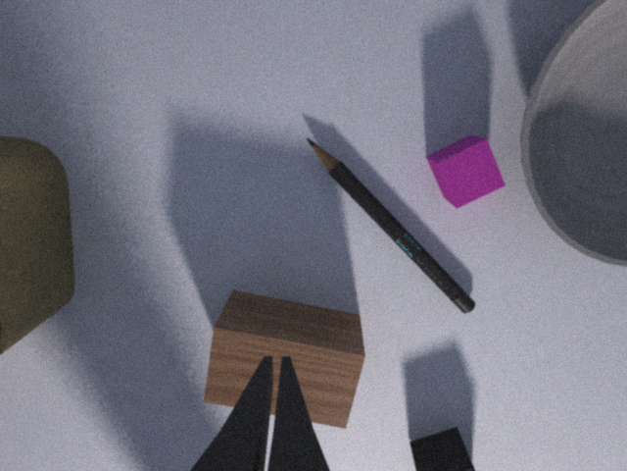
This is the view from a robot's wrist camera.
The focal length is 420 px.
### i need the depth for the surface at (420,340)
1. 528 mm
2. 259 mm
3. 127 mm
2

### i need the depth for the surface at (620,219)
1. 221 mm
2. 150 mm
1

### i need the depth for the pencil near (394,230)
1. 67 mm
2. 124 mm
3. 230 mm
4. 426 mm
3

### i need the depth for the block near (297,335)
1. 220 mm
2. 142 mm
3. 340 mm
1

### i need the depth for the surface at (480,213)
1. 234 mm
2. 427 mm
1

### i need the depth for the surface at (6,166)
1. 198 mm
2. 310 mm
1

